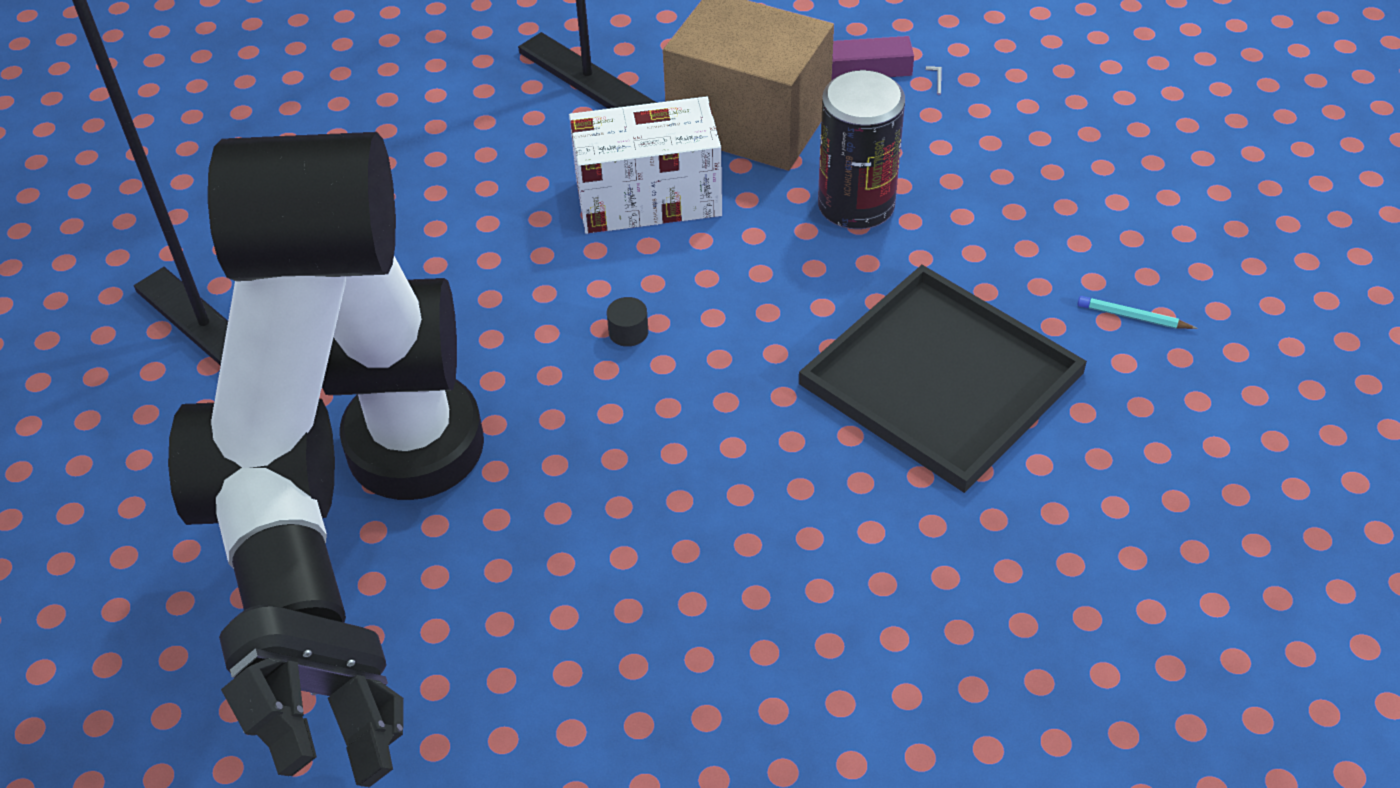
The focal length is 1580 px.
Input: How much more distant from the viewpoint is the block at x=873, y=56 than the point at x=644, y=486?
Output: 0.28 m.
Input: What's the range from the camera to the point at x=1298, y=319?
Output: 1.26 m.
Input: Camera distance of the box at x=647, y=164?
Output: 1.30 m.
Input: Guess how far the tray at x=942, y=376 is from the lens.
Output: 1.23 m.
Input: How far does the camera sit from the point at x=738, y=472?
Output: 1.18 m.
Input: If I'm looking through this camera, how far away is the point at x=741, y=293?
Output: 1.29 m.
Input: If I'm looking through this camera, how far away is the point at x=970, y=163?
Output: 1.39 m.
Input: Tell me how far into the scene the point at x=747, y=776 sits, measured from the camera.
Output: 1.02 m.
